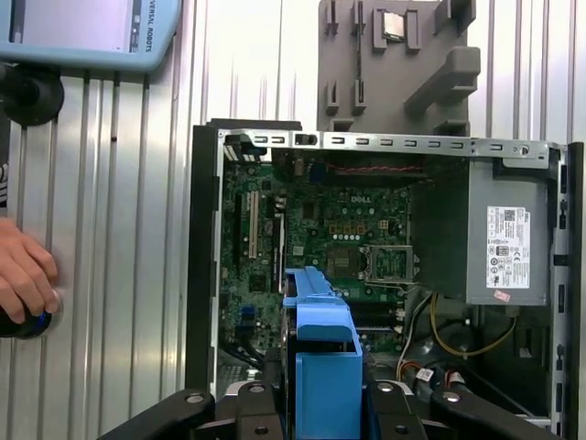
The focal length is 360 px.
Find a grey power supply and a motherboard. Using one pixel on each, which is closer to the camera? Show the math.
Grey power supply: at (508, 243), depth ≈ 34.4 cm
Motherboard: at (339, 238), depth ≈ 47.9 cm
Depths: 34.4 < 47.9
Closer: grey power supply
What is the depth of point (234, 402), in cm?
11.4
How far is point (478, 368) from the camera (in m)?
0.474
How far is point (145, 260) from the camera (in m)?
0.489
